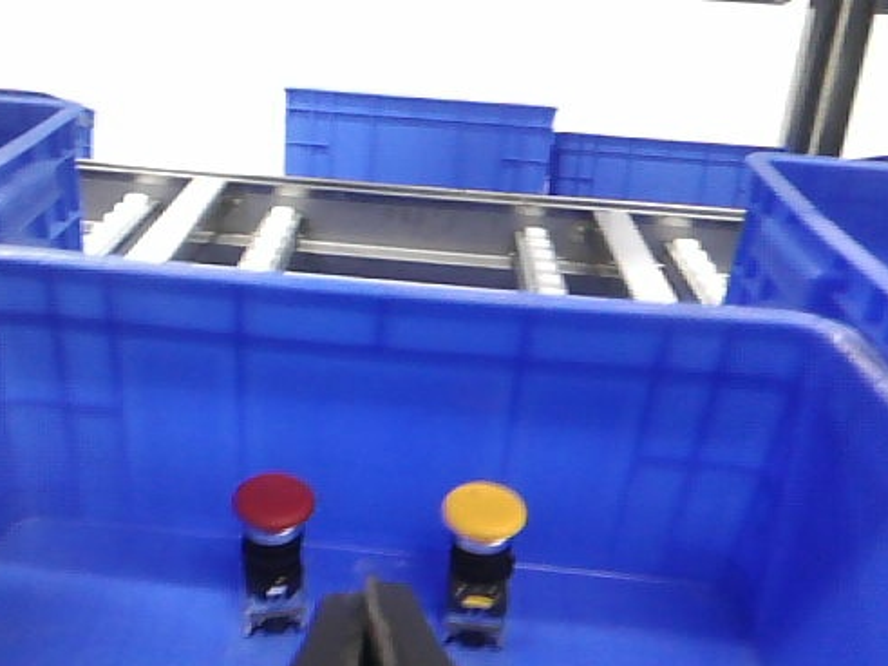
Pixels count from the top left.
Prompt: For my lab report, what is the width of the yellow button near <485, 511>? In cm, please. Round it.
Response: ~4 cm

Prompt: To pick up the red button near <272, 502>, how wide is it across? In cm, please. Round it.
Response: ~4 cm

